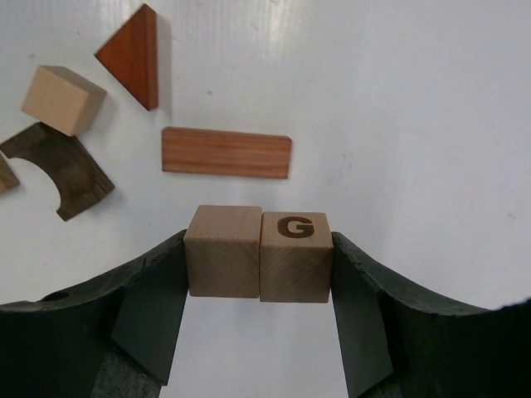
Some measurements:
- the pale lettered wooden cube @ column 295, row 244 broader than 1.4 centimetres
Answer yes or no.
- yes
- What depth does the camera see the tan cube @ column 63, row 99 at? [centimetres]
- I'd estimate 18.9 centimetres.
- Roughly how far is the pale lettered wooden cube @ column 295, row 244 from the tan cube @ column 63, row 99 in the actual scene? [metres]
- approx 0.164 metres
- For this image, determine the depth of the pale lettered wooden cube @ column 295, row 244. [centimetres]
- It's 12.8 centimetres away.
